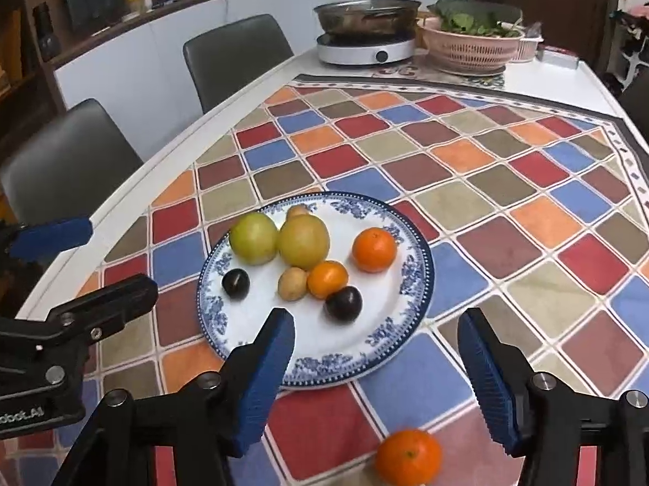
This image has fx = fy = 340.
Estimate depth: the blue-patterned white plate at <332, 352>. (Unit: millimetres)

247 millimetres

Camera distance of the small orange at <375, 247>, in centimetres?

29.4 centimetres

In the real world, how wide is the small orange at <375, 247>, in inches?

1.5 inches

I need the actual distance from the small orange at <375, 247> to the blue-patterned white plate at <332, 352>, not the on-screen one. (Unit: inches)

3.8 inches

